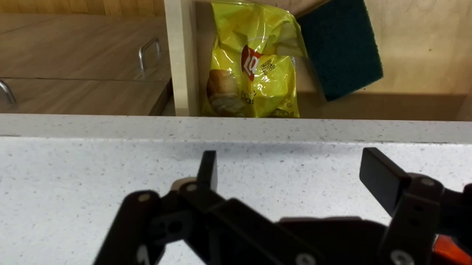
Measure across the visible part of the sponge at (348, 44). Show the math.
Real size ~ 7.1 cm
Edge pixels: (308, 57), (374, 37)
Apparent size = sqrt((374 - 308)**2 + (57 - 37)**2) = 69 px
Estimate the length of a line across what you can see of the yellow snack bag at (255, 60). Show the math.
Real size ~ 9.6 cm
Edge pixels: (212, 57), (294, 64)
Apparent size = sqrt((294 - 212)**2 + (64 - 57)**2) = 82 px
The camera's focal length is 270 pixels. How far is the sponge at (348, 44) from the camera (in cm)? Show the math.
Depth = focal length * real size / apparent size = 270 * 7.1 / 69 = 27.8 cm
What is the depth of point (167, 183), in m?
0.216
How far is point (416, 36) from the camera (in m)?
0.307
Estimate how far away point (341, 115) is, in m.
0.353
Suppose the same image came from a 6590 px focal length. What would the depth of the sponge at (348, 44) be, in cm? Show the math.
Depth = focal length * real size / apparent size = 6590 * 7.1 / 69 = 678.1 cm
